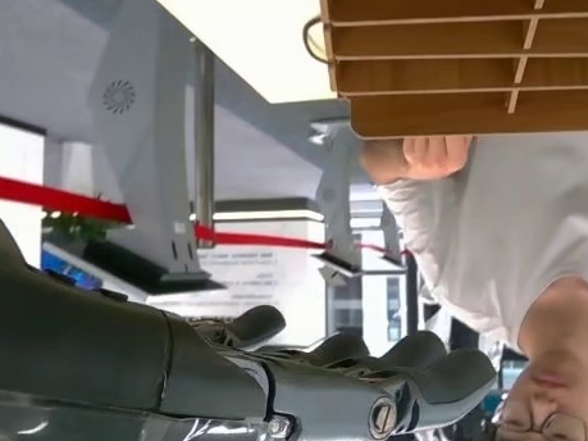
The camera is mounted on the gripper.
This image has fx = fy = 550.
> Point 133,23 or point 584,103: which one is farther away from the camera? Reply in plain English.
point 133,23
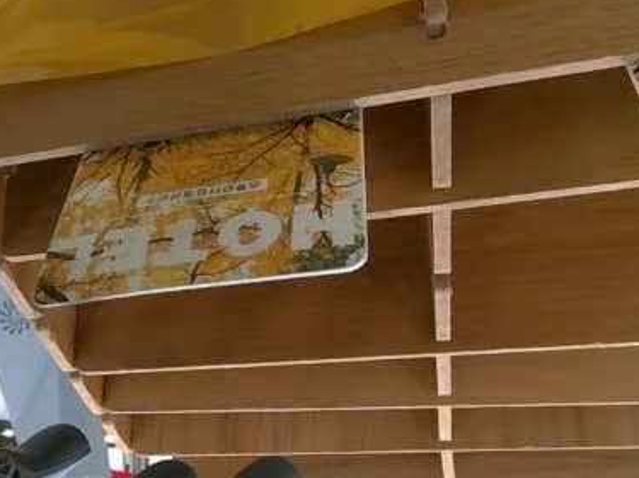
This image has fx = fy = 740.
> Point 636,259 or point 563,34: which one is farther away from the camera? Reply in plain English.
point 636,259
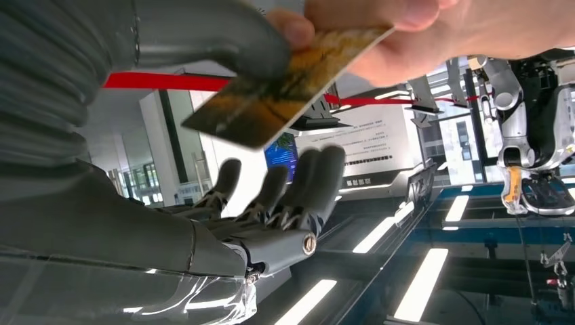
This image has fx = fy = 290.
> Point 306,119 or point 571,196: which one is farther away from the camera? Reply in plain English.
point 571,196
